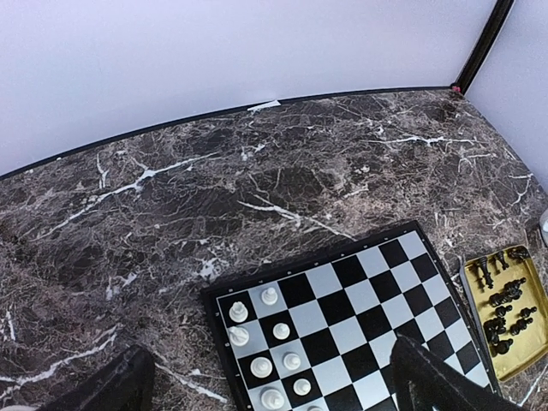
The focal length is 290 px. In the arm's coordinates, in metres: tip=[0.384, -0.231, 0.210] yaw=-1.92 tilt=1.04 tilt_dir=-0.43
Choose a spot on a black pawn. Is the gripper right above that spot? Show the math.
Black pawn: pixel (503, 347)
Going straight down, the gripper lands at: (250, 377)
Error right in the image ≈ 0.317 m
Error up in the image ≈ -0.009 m, after correcting for the viewing angle (in raw pixels, the point is above the landing spot)
Image right, in the arm's axes = (cos(yaw), sin(yaw)) = (cos(-1.92), sin(-1.92)) = (-0.342, -0.940)
Image up, in the arm's axes = (-sin(yaw), cos(yaw)) = (0.940, -0.342)
Move = error right × image right + error up × image up = 0.317 × (-0.342, -0.940) + (-0.009) × (0.940, -0.342) = (-0.117, -0.295) m
Target = tip + move = (0.384, -0.231) + (-0.117, -0.295) = (0.267, -0.526) m
Length of the move = √((-0.117)² + (-0.295)²) = 0.317 m
Lined up (within 0.02 m)? 0.317 ≥ 0.02, so no
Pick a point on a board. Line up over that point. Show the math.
Board: pixel (345, 301)
Going straight down, the gripper lands at: (250, 377)
Error right in the image ≈ 0.098 m
Error up in the image ≈ 0.075 m
Image right, in the arm's axes = (cos(yaw), sin(yaw)) = (cos(-1.92), sin(-1.92)) = (-0.342, -0.940)
Image up, in the arm's axes = (-sin(yaw), cos(yaw)) = (0.940, -0.342)
Move = error right × image right + error up × image up = 0.098 × (-0.342, -0.940) + 0.075 × (0.940, -0.342) = (0.037, -0.118) m
Target = tip + move = (0.384, -0.231) + (0.037, -0.118) = (0.421, -0.349) m
Length of the move = √(0.037² + (-0.118)²) = 0.124 m
Already lined up (within 0.02 m)? 0.124 ≥ 0.02, so no
